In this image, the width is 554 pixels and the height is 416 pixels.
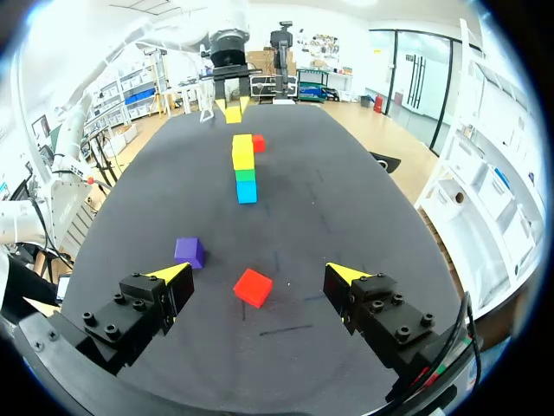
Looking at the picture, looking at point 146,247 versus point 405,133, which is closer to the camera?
point 146,247

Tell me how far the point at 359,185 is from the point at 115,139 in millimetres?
3527

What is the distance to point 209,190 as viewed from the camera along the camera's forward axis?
327 mm

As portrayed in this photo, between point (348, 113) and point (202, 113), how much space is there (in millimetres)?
3320

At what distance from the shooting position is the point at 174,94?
3.476 m

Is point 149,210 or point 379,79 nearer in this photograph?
point 149,210

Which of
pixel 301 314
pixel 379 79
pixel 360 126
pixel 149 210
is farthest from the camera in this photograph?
pixel 379 79

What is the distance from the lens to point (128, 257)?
0.219m

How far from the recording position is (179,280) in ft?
0.278

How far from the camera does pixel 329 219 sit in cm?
27.2

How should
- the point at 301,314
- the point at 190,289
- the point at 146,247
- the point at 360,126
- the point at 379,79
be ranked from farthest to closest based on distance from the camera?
the point at 379,79, the point at 360,126, the point at 146,247, the point at 301,314, the point at 190,289

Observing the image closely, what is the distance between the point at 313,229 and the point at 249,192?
0.114 metres

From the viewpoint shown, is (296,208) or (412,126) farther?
(412,126)

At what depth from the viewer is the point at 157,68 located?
9.733 feet

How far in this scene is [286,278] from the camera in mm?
208

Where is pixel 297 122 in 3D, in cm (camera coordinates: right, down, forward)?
(10.6, -26.2, 56.0)

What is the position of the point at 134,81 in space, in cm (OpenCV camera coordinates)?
(-330.2, -303.3, 296.8)

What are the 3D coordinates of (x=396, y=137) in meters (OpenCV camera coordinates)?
(2.281, -1.119, 2.429)

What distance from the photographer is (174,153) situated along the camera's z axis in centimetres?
43.8

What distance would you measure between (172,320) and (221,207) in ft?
0.766

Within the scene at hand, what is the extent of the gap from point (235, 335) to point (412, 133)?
4311 mm

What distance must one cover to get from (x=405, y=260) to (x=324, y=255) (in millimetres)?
137

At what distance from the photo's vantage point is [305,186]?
327 millimetres
